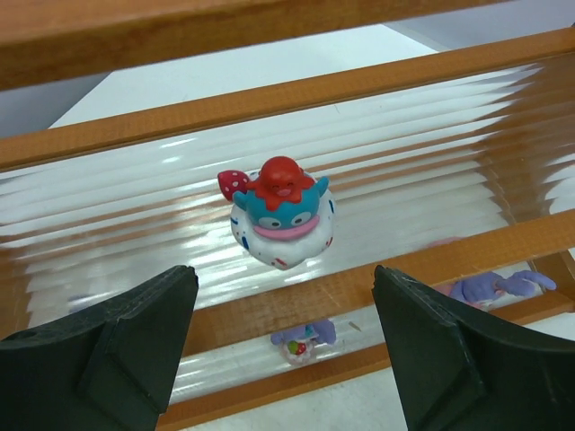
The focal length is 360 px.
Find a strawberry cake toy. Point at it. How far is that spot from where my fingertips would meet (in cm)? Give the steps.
Where the fingertips would meet: at (278, 259), depth ≈ 14.9 cm
Strawberry cake toy: at (282, 215), depth ≈ 12.3 cm
Forward = object depth - fingertip depth = 12.3 - 14.9 = -2.6 cm
Right of the fingertips ≈ 0.2 cm
Down from the fingertips ≈ -1.9 cm
Distance = √(forward² + right² + down²) = √((-2.6)² + 0.2² + (-1.9)²) = 3.2 cm
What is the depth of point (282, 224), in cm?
12.7
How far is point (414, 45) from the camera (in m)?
0.456
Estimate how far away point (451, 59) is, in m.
0.235
